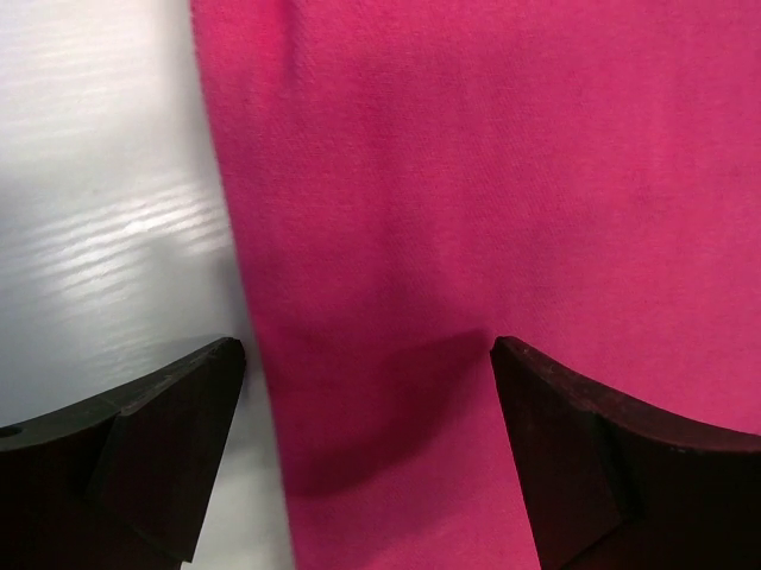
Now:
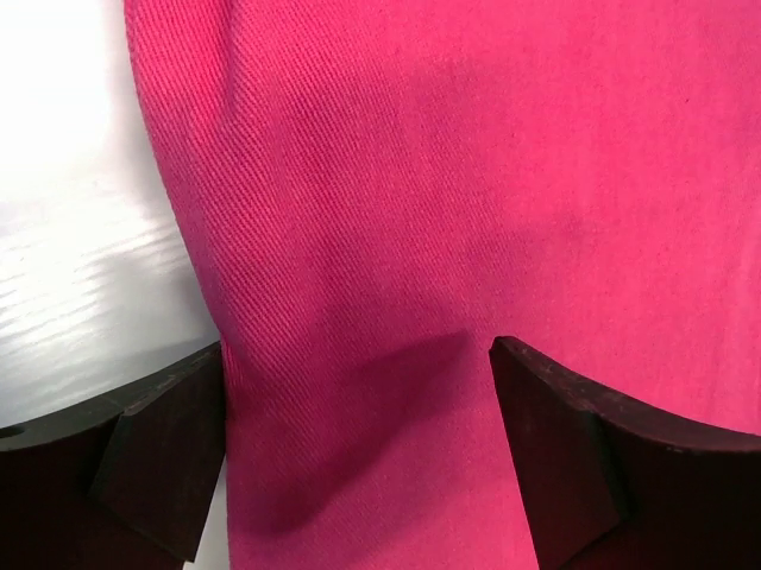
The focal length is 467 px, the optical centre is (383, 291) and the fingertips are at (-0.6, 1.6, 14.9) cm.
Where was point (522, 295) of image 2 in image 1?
[586, 263]
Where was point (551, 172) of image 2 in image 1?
[620, 133]
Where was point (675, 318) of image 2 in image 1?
[749, 288]
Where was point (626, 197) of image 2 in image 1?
[703, 158]
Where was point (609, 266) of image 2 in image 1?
[681, 233]
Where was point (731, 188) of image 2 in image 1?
out of view
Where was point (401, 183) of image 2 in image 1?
[462, 146]
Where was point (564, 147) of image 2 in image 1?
[636, 106]
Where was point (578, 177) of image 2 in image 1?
[650, 137]
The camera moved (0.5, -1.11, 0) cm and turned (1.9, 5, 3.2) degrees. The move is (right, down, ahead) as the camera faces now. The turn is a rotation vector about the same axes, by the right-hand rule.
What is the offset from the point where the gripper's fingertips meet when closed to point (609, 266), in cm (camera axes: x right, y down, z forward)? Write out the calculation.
In image 1: (681, 233)
Lens distortion: small
Without the rotation = (681, 233) rotated by (-1.9, -5, -3.2) degrees = (623, 237)
Shift in y = 237 - 266 = -29 px
Pixels from centre = 237 - 291 = -54 px
Depth = (focal length * move down - pixels from centre * move ahead) / shift = (467 * (-1.11) - (-54) * 0) / (-29) = (-518.37 - 0) / (-29) = -518.37 / (-29) = 17.9 cm
Right of the camera = (x - centre x) * depth / focal length = (609 - 383) * 17.9 / 467 = 8.7 cm
Down from the camera = (y - centre y) * depth / focal length = (266 - 291) * 17.9 / 467 = -1.0 cm
Offset = (right, down, depth) - fingertips = (8.7, -1.0, 17.9) - (-0.6, 1.6, 14.9) = (9.3, -2.6, 3.0) cm
Between the fingers? no
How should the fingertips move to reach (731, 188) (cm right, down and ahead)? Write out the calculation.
In image 1: out of view, so can't triangulate
Depth by eye ~ 20.4 cm
Right of the camera ~ 15.4 cm
Down from the camera ~ -4.6 cm
Offset = (right, down, depth) - fingertips = (15.4, -4.6, 20.4) - (-0.6, 1.6, 14.9) = (16.0, -6.2, 5.5) cm
Between the fingers? no
